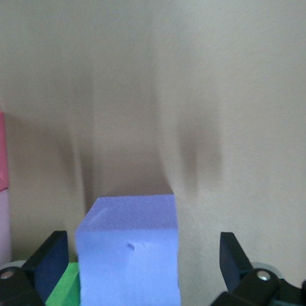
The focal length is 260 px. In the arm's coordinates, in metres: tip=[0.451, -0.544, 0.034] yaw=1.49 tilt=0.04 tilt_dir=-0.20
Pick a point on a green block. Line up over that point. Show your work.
Green block: at (65, 286)
Where the gripper would land: (144, 246)
Gap right in the picture ≈ -0.057 m
Gap up in the picture ≈ -0.036 m
Picture right, in the arm's axes = (cos(yaw), sin(yaw)) = (cos(1.49), sin(1.49)) = (0.081, 0.997)
Picture up, in the arm's axes = (-sin(yaw), cos(yaw)) = (-0.997, 0.081)
Move = gap right * picture right + gap up * picture up = -0.057 * (0.081, 0.997) + (-0.036) * (-0.997, 0.081) = (0.031, -0.060) m
New position = tip + move = (0.451, -0.544) + (0.031, -0.060) = (0.482, -0.604) m
Length of the move = sqrt(0.031^2 + (-0.060)^2) = 0.068 m
Lined up before the move (within 0.02 m)? 0.068 >= 0.02, so no
